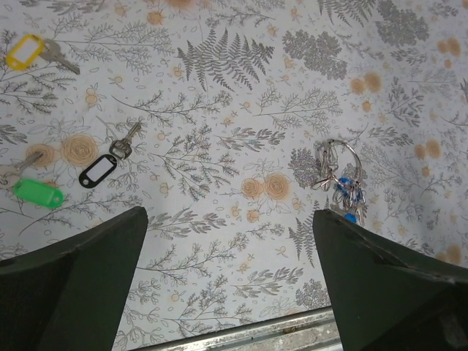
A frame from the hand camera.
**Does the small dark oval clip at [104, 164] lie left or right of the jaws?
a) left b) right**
a

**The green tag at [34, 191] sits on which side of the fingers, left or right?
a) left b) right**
a

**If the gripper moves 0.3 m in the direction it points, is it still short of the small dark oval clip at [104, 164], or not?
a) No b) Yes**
a

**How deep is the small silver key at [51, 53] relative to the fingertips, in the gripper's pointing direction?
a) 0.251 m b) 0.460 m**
a

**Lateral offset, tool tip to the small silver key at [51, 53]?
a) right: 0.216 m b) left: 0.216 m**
b

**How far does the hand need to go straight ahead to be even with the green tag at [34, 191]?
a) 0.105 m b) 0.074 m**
a

